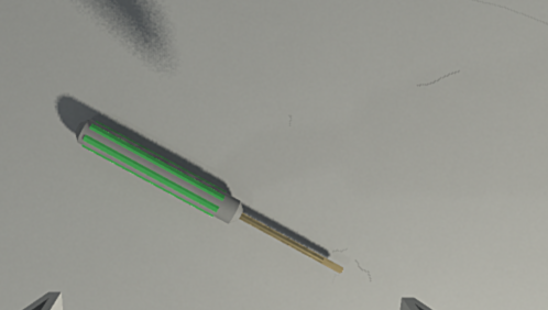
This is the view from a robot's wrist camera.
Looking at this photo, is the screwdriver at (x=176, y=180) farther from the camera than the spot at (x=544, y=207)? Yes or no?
no
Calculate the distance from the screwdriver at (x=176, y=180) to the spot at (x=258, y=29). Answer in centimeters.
About 7.6 centimeters.
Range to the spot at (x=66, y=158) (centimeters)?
22.4 centimeters or so.
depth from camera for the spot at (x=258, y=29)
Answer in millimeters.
The camera is 237 millimeters from the spot at (x=258, y=29).
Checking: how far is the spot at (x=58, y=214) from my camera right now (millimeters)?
224 millimeters from the camera.
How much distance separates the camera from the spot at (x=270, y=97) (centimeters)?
23.8 centimeters from the camera.
